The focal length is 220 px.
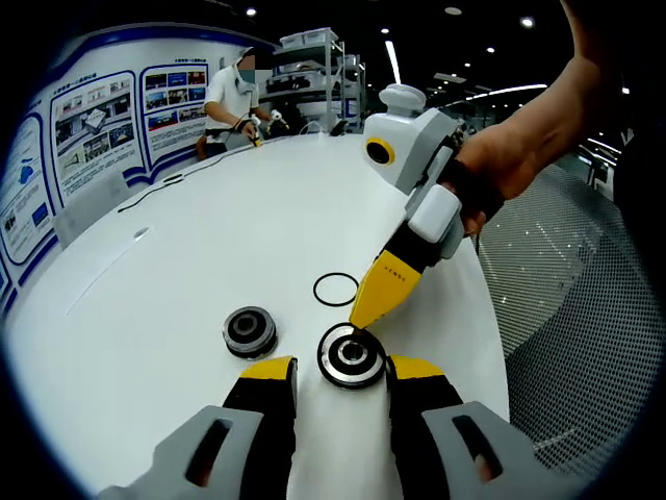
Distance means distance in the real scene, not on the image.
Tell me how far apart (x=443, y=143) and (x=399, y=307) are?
0.462 feet

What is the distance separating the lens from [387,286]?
0.396ft

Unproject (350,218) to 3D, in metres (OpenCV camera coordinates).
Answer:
(0.019, -0.056, 0.323)

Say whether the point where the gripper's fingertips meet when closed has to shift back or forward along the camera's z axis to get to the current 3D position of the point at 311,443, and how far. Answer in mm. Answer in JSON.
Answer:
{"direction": "back", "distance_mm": 18}

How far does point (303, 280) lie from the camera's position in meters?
0.217

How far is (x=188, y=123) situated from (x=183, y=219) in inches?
92.03

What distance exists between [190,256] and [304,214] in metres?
0.184

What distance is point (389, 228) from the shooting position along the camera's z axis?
11.76 inches

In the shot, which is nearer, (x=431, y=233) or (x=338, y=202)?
(x=431, y=233)

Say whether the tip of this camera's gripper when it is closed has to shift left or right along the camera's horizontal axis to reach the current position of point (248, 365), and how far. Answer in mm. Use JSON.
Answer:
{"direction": "left", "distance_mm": 71}

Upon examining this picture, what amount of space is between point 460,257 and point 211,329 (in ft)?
0.920

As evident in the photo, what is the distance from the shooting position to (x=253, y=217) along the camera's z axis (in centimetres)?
34.0

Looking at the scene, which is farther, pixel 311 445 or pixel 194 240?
pixel 194 240

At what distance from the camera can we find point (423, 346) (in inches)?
5.99

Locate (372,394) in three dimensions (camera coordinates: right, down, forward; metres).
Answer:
(0.023, 0.092, 0.125)

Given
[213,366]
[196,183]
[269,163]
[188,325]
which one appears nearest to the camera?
[213,366]

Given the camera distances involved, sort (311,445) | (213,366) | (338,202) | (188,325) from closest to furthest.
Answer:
(311,445) → (213,366) → (188,325) → (338,202)

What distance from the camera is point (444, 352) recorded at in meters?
0.145

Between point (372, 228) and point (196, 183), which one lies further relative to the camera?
point (196, 183)

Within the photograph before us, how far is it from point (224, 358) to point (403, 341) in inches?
5.58

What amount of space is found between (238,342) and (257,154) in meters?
0.946

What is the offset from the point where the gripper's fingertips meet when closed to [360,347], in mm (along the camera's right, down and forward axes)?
(12, 1, 19)

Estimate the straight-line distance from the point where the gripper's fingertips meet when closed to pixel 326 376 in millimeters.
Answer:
22

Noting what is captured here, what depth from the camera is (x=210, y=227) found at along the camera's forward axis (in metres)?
0.319

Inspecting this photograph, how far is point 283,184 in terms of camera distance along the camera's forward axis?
47.0 centimetres

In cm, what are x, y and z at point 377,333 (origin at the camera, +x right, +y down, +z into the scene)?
(3.1, 6.1, 16.5)

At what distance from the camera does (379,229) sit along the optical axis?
0.969 ft
